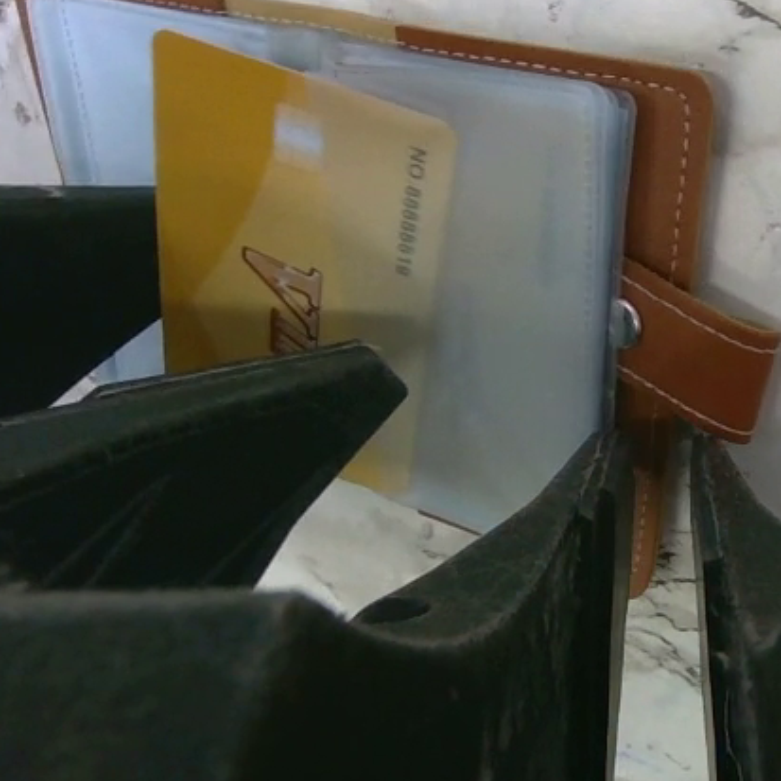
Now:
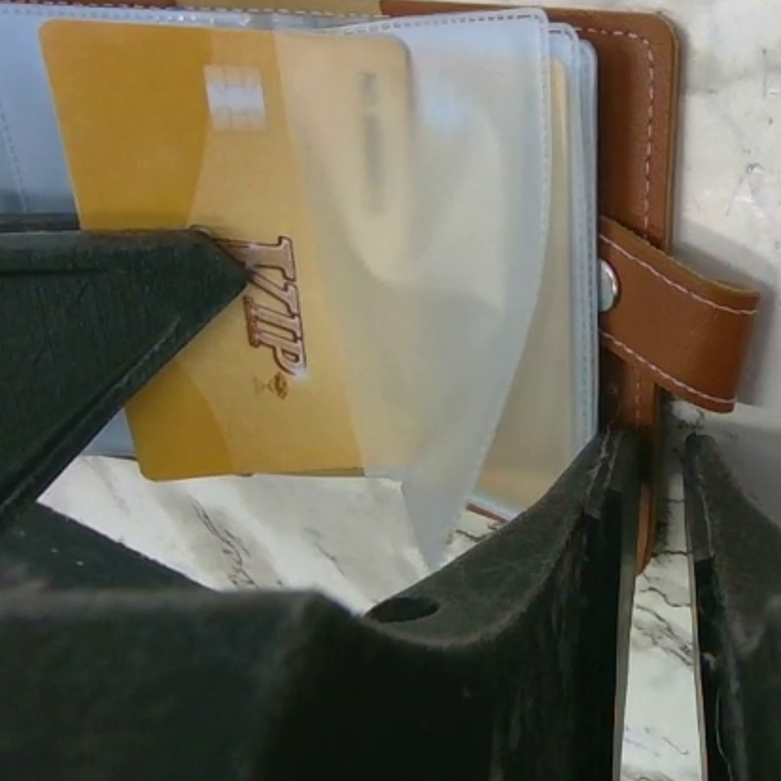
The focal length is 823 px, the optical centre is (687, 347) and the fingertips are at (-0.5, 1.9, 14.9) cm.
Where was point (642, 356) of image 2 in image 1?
[661, 389]
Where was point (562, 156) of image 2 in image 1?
[591, 203]
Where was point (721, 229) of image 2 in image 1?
[742, 281]
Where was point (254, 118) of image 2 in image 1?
[311, 158]
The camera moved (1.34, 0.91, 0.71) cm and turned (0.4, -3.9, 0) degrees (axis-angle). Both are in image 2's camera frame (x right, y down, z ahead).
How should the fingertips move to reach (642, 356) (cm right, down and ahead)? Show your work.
Match in image 1: (661, 389)
Lens distortion: small
Corrected for the turn = (661, 389) rotated by (-0.4, 3.9, 0) degrees = (717, 395)
Disparity in x = 717 − 642 = 75 px
Pixels from centre = 717 − 687 = 30 px
Depth = (focal length × move right − pixels from centre × move ahead) ÷ disparity = (823 × 1.34 − 30 × 0.71) ÷ 75 = (1102.82 − 21.3) ÷ 75 = 1081.52 ÷ 75 = 14.4 cm
Right of the camera = (x − centre x) × depth ÷ focal length = (642 − 687) × 14.4 ÷ 823 = -0.8 cm
Down from the camera = (y − centre y) × depth ÷ focal length = (356 − 347) × 14.4 ÷ 823 = 0.2 cm
From the fingertips = (right, down, depth) − fingertips = (-0.8, 0.2, 14.4) − (-0.5, 1.9, 14.9) = (-0.3, -1.7, -0.5) cm
Is that point where the fingertips would close? maybe
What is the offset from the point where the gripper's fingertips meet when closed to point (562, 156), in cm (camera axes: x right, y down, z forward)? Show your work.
Match in image 1: (591, 203)
Lens distortion: small
Corrected for the turn = (591, 203) rotated by (-0.4, 3.9, 0) degrees = (648, 210)
Disparity in x = 648 − 562 = 86 px
Pixels from centre = 648 − 687 = -39 px
Depth = (focal length × move right − pixels from centre × move ahead) ÷ disparity = (823 × 1.34 − (-39) × 0.71) ÷ 86 = (1102.82 − (-27.69)) ÷ 86 = 1130.51 ÷ 86 = 13.1 cm
Right of the camera = (x − centre x) × depth ÷ focal length = (562 − 687) × 13.1 ÷ 823 = -2.0 cm
Down from the camera = (y − centre y) × depth ÷ focal length = (156 − 347) × 13.1 ÷ 823 = -3.0 cm
From the fingertips = (right, down, depth) − fingertips = (-2.0, -3.0, 13.1) − (-0.5, 1.9, 14.9) = (-1.5, -4.9, -1.8) cm
Is that point where the fingertips would close? no
